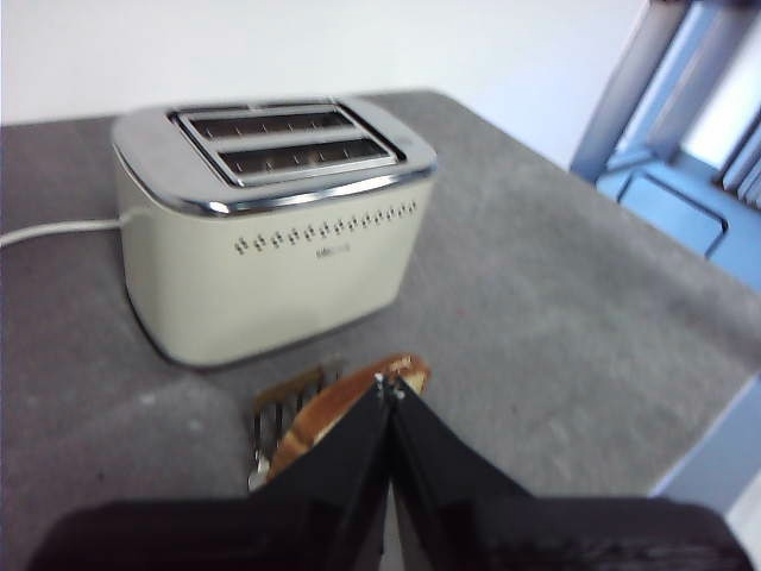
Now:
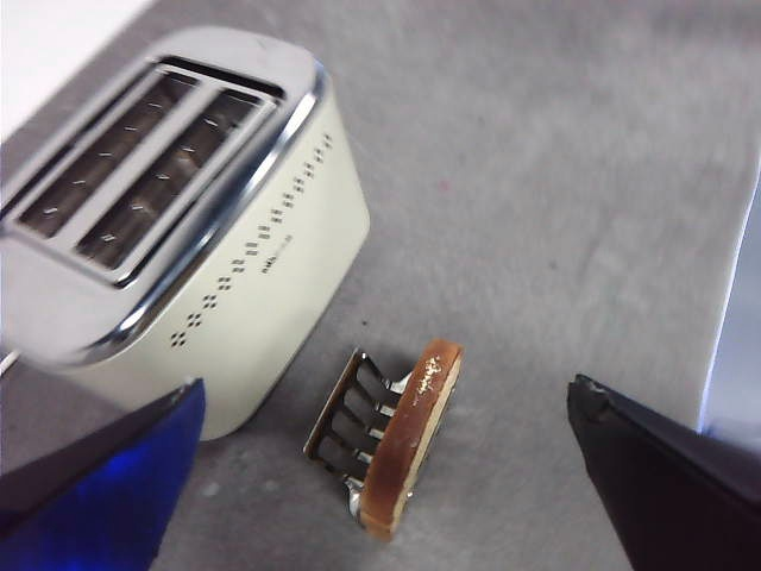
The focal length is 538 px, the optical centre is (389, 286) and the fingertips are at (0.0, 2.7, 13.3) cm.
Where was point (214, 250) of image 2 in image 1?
[305, 209]
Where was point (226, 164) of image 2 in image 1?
[343, 170]
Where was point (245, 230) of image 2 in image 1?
[330, 213]
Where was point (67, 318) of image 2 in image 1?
[188, 179]
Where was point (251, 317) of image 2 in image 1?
[287, 280]
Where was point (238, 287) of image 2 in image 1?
[297, 249]
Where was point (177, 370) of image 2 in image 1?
[222, 270]
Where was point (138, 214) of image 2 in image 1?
[263, 165]
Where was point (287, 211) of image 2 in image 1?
[360, 227]
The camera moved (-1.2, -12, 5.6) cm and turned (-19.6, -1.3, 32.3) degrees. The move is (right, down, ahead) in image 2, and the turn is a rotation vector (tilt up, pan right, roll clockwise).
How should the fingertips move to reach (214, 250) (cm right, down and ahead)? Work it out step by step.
Same point in image 1: (305, 209)
Lens distortion: small
Without the rotation = (305, 209) rotated by (19.6, 1.3, -32.3) degrees = (225, 77)
Disparity in y = 77 - 250 = -173 px
Pixels from centre = 77 - 286 = -209 px
Depth = (focal length * move down - pixels from centre * move ahead) / disparity = (538 * (-12) - (-209) * 5.6) / (-173) = (-6456 - (-1170.4)) / (-173) = -5285.6 / (-173) = 30.6 cm
Right of the camera = (x - centre x) * depth / focal length = (214 - 389) * 30.6 / 538 = -10.0 cm
Down from the camera = (y - centre y) * depth / focal length = (250 - 286) * 30.6 / 538 = -2.0 cm
From the fingertips = (right, down, depth) - fingertips = (-10.0, -2.0, 30.6) - (0.0, 2.7, 13.3) = (-10.0, -4.7, 17.3) cm
Would the fingertips close on that exact spot? no
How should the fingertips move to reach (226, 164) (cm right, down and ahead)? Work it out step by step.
Same point in image 1: (343, 170)
Lens distortion: small
Without the rotation = (343, 170) rotated by (19.6, 1.3, -32.3) degrees = (232, 13)
Disparity in y = 13 - 164 = -151 px
Pixels from centre = 13 - 286 = -273 px
Depth = (focal length * move down - pixels from centre * move ahead) / disparity = (538 * (-12) - (-273) * 5.6) / (-151) = (-6456 - (-1528.8)) / (-151) = -4927.2 / (-151) = 32.6 cm
Right of the camera = (x - centre x) * depth / focal length = (226 - 389) * 32.6 / 538 = -9.9 cm
Down from the camera = (y - centre y) * depth / focal length = (164 - 286) * 32.6 / 538 = -7.4 cm
From the fingertips = (right, down, depth) - fingertips = (-9.9, -7.4, 32.6) - (0.0, 2.7, 13.3) = (-9.9, -10.1, 19.3) cm
Would the fingertips close on that exact spot? no
